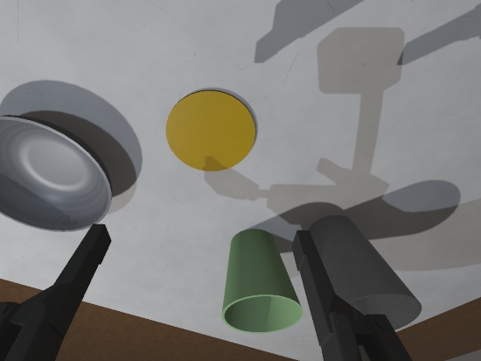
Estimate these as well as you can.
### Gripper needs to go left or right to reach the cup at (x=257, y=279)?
right

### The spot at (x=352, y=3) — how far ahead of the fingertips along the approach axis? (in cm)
14.0cm

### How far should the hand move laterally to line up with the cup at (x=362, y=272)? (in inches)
right: 5.9in

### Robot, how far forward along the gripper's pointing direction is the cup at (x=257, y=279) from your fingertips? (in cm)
5.1cm

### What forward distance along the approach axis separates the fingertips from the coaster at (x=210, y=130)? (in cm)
12.9cm

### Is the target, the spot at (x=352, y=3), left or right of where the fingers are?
right

